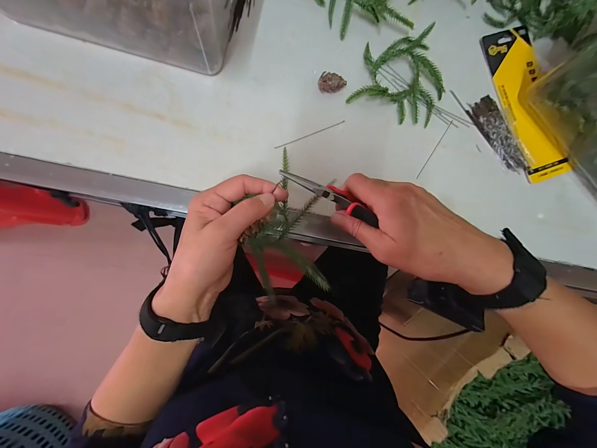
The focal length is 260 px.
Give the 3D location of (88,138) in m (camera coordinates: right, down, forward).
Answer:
(-0.249, -0.101, 0.309)

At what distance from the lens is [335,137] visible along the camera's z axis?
345 millimetres

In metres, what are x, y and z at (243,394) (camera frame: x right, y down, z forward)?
(-0.050, 0.156, 0.239)

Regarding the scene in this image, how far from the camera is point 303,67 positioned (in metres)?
0.343

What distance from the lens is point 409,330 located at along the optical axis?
31.68 inches

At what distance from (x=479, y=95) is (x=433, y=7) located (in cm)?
14.0

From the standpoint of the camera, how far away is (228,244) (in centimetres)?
21.6

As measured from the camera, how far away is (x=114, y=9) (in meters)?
0.247

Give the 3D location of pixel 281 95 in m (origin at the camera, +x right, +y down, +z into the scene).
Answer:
(-0.023, -0.167, 0.339)

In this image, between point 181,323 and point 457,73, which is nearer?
point 181,323

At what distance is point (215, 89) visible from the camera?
0.330 meters

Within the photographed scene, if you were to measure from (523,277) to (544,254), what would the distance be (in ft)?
0.900

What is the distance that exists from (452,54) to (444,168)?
0.531ft

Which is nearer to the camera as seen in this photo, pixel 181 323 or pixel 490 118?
pixel 181 323

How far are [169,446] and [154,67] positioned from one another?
394 millimetres

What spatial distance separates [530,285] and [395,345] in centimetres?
68.8

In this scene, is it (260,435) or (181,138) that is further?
(181,138)

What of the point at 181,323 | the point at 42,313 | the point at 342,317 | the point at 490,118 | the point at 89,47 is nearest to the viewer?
the point at 181,323

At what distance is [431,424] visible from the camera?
0.615 meters

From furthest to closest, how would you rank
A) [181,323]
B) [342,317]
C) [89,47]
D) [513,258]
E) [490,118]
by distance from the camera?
1. [342,317]
2. [490,118]
3. [89,47]
4. [181,323]
5. [513,258]

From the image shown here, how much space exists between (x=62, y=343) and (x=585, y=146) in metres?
1.646

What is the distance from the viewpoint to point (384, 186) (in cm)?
22.8

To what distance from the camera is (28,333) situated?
1000 mm
